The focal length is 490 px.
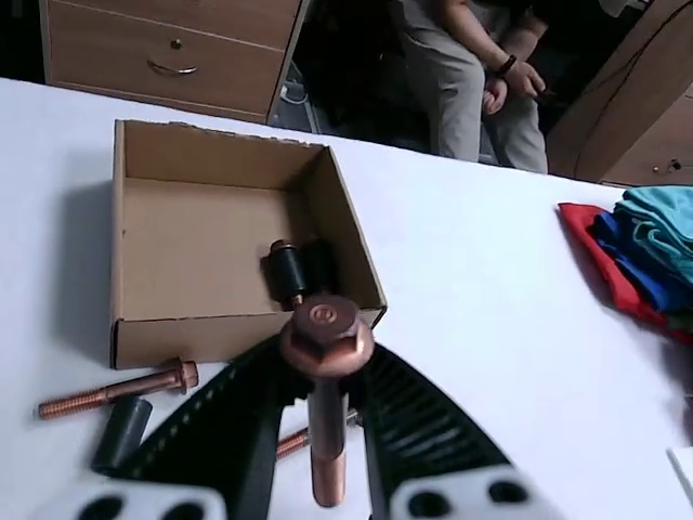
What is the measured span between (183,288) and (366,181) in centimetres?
20.8

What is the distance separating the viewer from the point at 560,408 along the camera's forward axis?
1.194 feet

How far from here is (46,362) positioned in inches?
10.24

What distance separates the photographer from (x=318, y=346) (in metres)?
0.113

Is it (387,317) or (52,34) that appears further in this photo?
(52,34)

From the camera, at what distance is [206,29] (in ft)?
3.407

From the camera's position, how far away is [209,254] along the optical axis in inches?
13.34

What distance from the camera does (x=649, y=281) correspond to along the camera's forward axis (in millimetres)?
445

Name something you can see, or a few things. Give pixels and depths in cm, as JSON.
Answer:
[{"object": "held bolt", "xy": [326, 412], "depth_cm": 12.7}]

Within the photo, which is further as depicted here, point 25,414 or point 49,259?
point 49,259

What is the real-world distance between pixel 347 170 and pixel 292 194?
0.073m

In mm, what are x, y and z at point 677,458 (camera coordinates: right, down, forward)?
(247, 149, 364)

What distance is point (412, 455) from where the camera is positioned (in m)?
0.089

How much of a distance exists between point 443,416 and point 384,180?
38.1 centimetres

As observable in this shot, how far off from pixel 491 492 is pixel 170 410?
0.750 feet

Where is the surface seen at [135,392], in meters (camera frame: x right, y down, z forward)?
(-0.110, 0.070, 0.257)

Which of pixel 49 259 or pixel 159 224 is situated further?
pixel 159 224

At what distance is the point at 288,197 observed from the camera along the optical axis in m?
0.401
